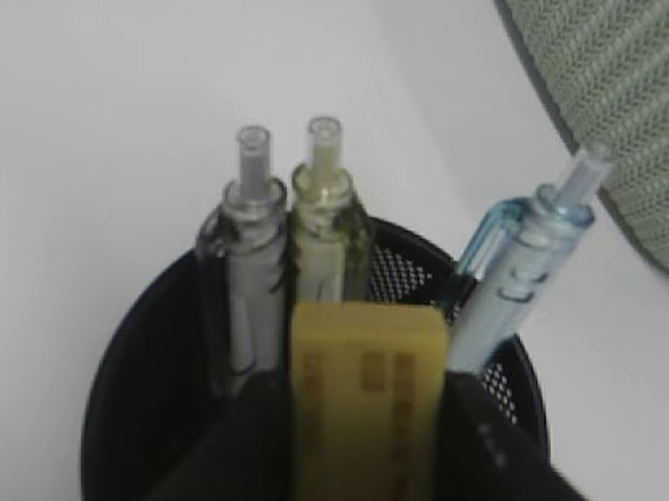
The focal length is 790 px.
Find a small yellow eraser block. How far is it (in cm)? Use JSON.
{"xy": [368, 360], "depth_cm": 10.6}
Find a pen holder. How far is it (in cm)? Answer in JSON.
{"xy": [153, 407], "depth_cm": 14.3}
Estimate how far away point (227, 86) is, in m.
0.263
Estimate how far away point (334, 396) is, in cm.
10.8
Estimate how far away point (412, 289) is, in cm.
16.8
